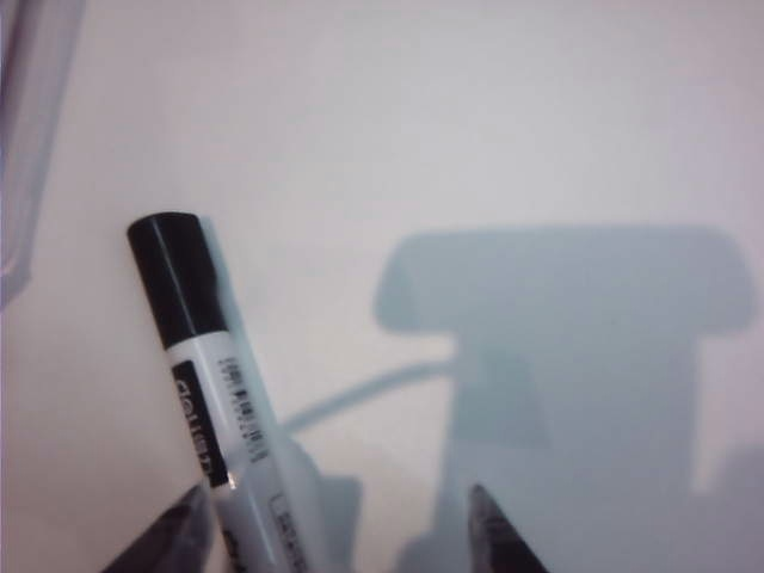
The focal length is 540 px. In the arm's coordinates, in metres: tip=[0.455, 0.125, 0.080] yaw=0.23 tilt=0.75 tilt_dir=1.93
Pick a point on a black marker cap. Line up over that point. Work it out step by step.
Black marker cap: pixel (168, 244)
Where the gripper would land: (366, 471)
Offset right in the picture ≈ -0.046 m
Offset up in the picture ≈ 0.051 m
Picture right, in the arm's axes = (cos(yaw), sin(yaw)) = (cos(0.23), sin(0.23)) = (0.974, 0.228)
Picture up, in the arm's axes = (-sin(yaw), cos(yaw)) = (-0.228, 0.974)
Move = offset right × picture right + offset up × picture up = -0.046 × (0.974, 0.228) + 0.051 × (-0.228, 0.974) = (-0.056, 0.039) m
Goal = tip + move = (0.455, 0.125) + (-0.056, 0.039) = (0.399, 0.164) m
Distance to move = √((-0.056)² + 0.039²) = 0.068 m
Lined up before the move (within 0.02 m)? 0.068 ≥ 0.02, so no
